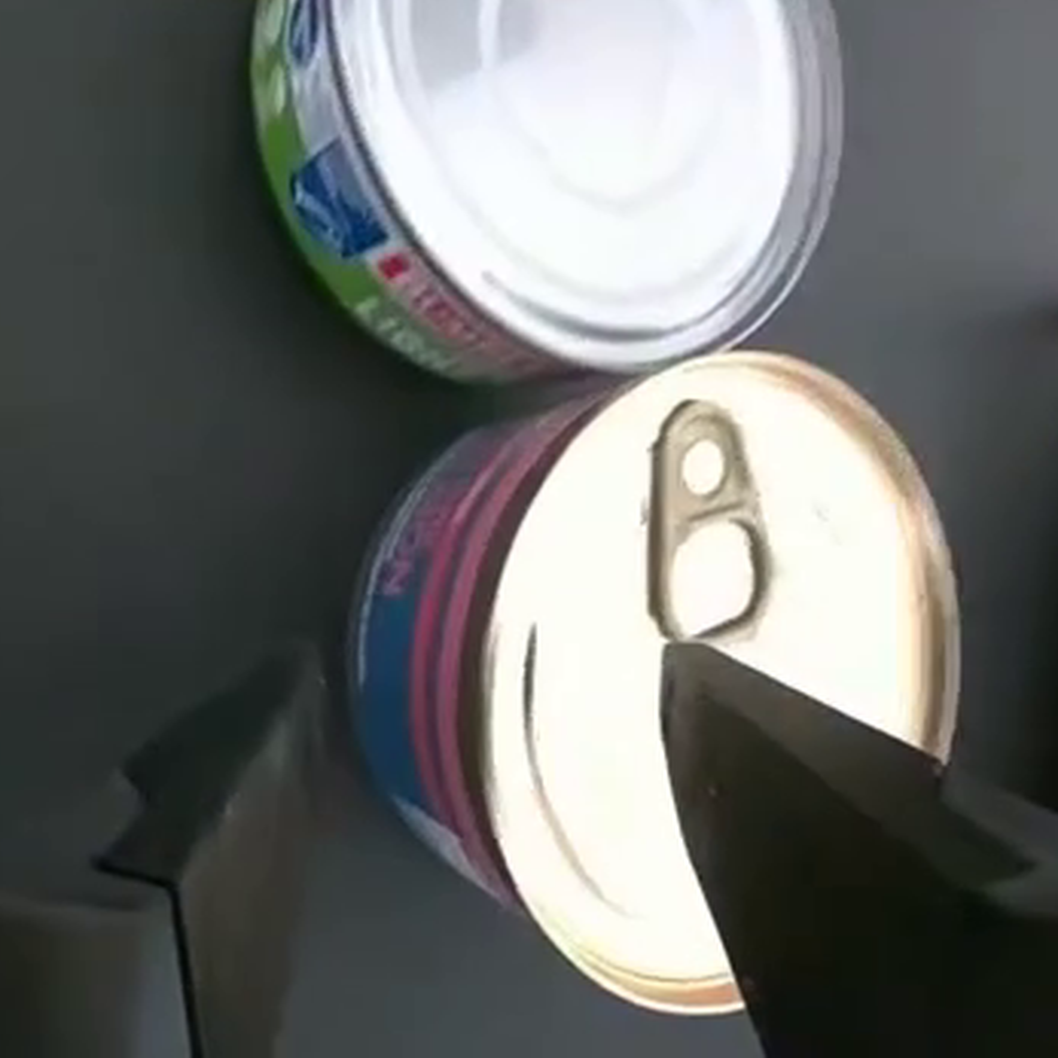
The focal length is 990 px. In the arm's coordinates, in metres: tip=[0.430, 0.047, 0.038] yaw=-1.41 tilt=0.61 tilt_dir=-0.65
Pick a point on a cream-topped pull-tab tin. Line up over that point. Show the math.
Cream-topped pull-tab tin: at (608, 669)
Going straight down, the gripper lands at: (495, 682)
Error right in the image: about 0.014 m
Error up in the image: about 0.001 m
Image right, in the arm's axes = (cos(yaw), sin(yaw)) = (cos(-1.41), sin(-1.41)) = (0.160, -0.987)
Image up, in the arm's axes = (-sin(yaw), cos(yaw)) = (0.987, 0.160)
Move = error right * image right + error up * image up = 0.014 * (0.160, -0.987) + 0.001 * (0.987, 0.160) = (0.003, -0.014) m
New position = tip + move = (0.430, 0.047) + (0.003, -0.014) = (0.433, 0.033) m
Distance to move = sqrt(0.003^2 + (-0.014)^2) = 0.014 m
Lined up to begin with (within 0.02 m)? 0.014 < 0.02, so yes
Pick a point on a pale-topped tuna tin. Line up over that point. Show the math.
Pale-topped tuna tin: at (559, 129)
Going straight down, the gripper lands at: (495, 682)
Error right in the image: about 0.013 m
Error up in the image: about 0.067 m
Image right, in the arm's axes = (cos(yaw), sin(yaw)) = (cos(-1.41), sin(-1.41)) = (0.160, -0.987)
Image up, in the arm's axes = (-sin(yaw), cos(yaw)) = (0.987, 0.160)
Move = error right * image right + error up * image up = 0.013 * (0.160, -0.987) + 0.067 * (0.987, 0.160) = (0.068, -0.002) m
New position = tip + move = (0.430, 0.047) + (0.068, -0.002) = (0.498, 0.045) m
Distance to move = sqrt(0.068^2 + (-0.002)^2) = 0.068 m
Lined up to begin with (within 0.02 m)? 0.068 >= 0.02, so no
